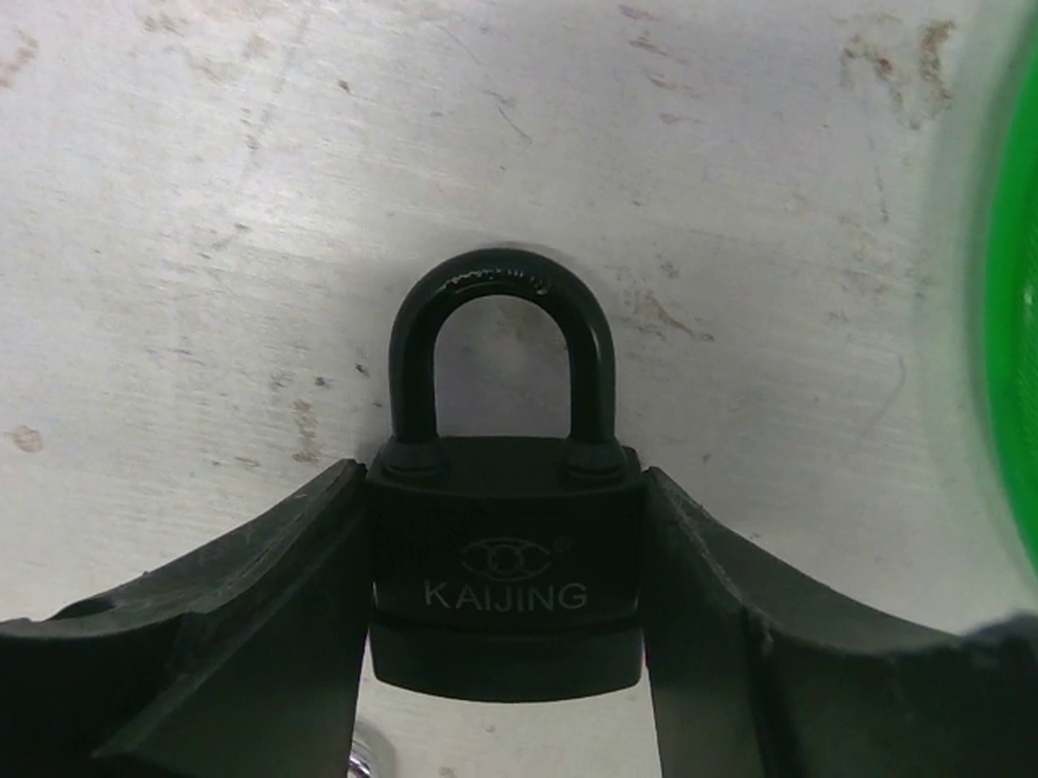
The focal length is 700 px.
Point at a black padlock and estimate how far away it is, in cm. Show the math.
Location: (505, 517)
Edges: (506, 250), (506, 701)
Apparent size = 701 - 250 = 451 px
True size ≈ 8.6 cm
Depth = focal length × true size / apparent size = 700 × 8.6 / 451 = 13.3 cm
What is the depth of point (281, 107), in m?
0.120
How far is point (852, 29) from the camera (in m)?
0.113
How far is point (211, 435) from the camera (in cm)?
15.1
